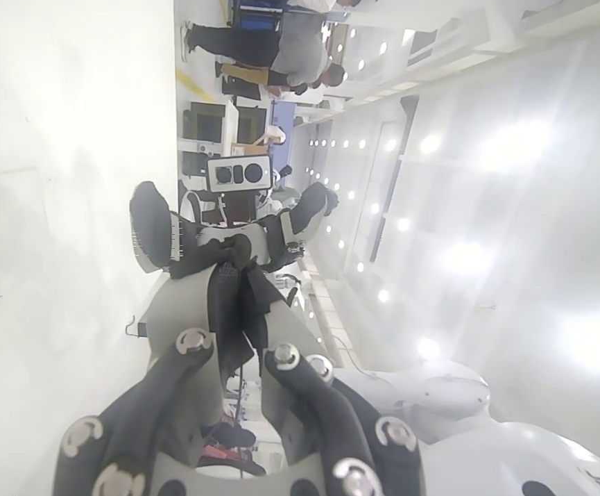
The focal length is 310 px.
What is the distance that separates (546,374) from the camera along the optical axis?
4068mm

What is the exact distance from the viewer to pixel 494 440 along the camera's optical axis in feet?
1.288

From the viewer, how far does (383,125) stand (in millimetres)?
6340

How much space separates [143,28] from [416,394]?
68.7 cm

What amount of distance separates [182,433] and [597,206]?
191.93 inches

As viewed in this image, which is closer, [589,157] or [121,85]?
[121,85]

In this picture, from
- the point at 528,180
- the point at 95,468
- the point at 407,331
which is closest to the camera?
the point at 95,468

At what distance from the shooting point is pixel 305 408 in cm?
7.6

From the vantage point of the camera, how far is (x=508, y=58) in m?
4.707

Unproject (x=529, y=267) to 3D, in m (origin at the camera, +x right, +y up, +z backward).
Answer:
(2.720, -0.277, -4.345)

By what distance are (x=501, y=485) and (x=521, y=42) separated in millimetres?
5392

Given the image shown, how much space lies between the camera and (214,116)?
2.661 metres

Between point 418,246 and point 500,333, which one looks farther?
point 418,246

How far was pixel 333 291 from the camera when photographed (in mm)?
6608

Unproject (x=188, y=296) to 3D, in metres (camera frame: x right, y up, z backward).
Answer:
(-0.043, -0.018, -0.109)

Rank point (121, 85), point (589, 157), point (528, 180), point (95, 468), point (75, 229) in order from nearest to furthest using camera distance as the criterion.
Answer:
point (95, 468) → point (75, 229) → point (121, 85) → point (589, 157) → point (528, 180)

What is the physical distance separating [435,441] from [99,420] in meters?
0.558

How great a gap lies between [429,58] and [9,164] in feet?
19.091

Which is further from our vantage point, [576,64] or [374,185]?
[374,185]

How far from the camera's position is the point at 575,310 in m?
3.937

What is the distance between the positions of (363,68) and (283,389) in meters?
6.973

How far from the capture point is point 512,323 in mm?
4442

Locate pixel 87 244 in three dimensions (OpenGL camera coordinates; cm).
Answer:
(-23.0, 0.4, -29.9)
